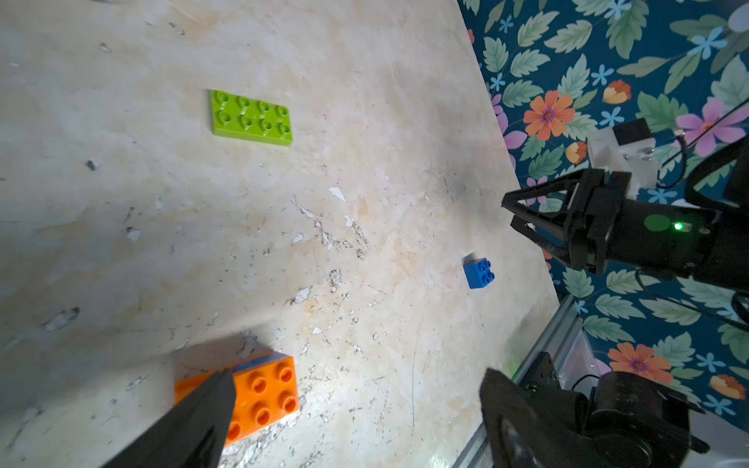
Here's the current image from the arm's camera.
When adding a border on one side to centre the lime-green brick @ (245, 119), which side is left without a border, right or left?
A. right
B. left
A.
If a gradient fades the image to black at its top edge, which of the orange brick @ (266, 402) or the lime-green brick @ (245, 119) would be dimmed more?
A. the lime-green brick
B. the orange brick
A.
